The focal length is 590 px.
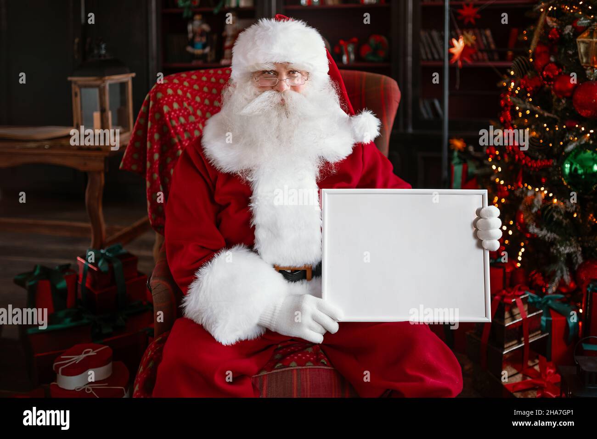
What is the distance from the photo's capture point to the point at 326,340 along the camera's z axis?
1.69 meters

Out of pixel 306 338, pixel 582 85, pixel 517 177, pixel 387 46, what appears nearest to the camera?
pixel 306 338

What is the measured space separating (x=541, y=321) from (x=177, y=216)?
55.5 inches

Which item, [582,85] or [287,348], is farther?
[582,85]

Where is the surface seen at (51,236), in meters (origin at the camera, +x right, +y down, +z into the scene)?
(-1.79, 0.12, 4.30)

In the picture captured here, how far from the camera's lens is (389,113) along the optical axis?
2.30 meters

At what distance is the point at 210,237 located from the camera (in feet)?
5.87

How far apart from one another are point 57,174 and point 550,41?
419cm

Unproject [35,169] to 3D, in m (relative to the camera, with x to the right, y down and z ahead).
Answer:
(-2.34, -0.45, 5.27)

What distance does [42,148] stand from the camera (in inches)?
134

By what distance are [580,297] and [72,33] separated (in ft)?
14.1

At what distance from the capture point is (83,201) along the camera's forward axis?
5090 millimetres

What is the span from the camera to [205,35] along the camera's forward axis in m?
4.66

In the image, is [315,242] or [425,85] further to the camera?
[425,85]

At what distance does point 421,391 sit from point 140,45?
4.05m

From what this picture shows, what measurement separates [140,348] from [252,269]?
90cm

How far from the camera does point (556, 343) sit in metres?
2.24

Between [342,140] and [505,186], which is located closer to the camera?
[342,140]

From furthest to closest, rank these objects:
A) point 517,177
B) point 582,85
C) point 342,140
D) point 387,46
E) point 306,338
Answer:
point 387,46
point 517,177
point 582,85
point 342,140
point 306,338

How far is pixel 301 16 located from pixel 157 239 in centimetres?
260

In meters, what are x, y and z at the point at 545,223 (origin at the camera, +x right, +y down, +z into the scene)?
(1.04, 0.02, 2.50)

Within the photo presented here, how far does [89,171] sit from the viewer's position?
3432 mm

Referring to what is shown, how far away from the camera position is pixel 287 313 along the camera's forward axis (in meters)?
1.60
